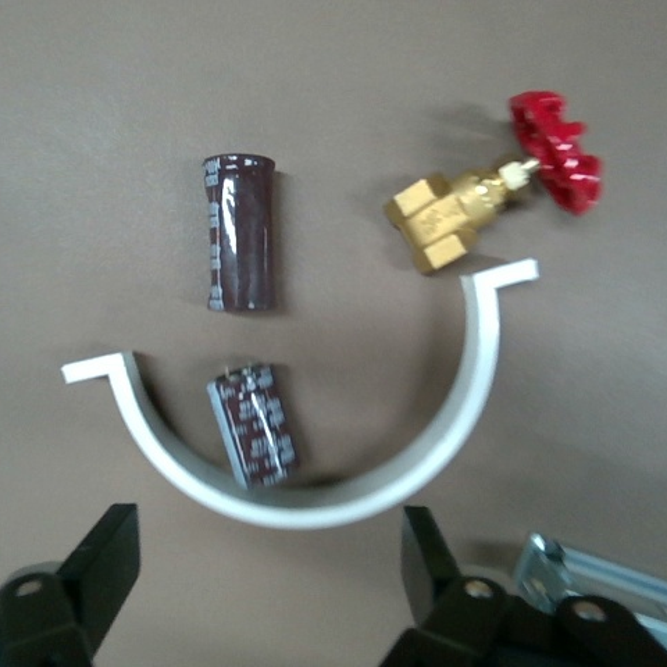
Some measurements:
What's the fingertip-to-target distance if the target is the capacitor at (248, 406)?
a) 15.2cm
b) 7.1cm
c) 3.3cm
b)
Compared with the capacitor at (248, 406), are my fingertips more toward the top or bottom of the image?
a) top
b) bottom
b)
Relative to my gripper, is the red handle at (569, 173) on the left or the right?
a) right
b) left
a)
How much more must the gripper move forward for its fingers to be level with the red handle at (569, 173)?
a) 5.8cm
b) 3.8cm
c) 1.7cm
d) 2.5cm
b)
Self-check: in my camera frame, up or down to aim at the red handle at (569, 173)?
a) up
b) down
a)
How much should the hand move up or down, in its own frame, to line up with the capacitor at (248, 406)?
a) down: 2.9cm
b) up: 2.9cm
b)
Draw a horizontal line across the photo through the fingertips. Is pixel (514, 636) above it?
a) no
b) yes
a)
